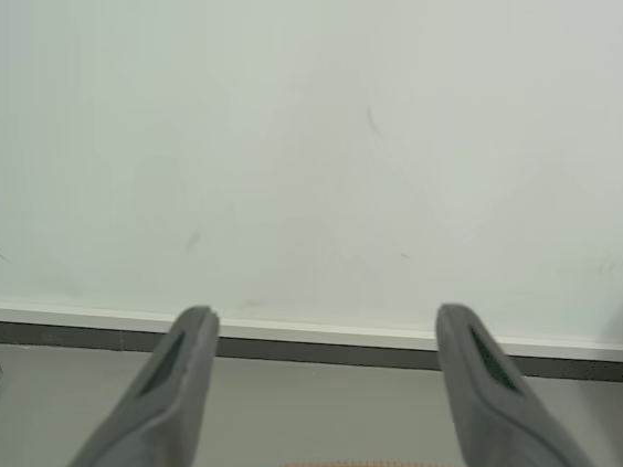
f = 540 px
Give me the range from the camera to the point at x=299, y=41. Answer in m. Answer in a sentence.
From where the picture was taken, the point at x=299, y=41 is about 0.586 m away.
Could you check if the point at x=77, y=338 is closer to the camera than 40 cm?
No.
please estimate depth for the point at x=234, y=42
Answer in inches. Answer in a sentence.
The distance from the camera to the point at x=234, y=42 is 23.1 in.
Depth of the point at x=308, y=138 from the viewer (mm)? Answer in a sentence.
The camera is separated from the point at x=308, y=138 by 638 mm.
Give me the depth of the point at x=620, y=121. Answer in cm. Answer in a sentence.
Along the camera's viewing axis, the point at x=620, y=121 is 63.1 cm out.
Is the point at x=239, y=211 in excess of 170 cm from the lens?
No.
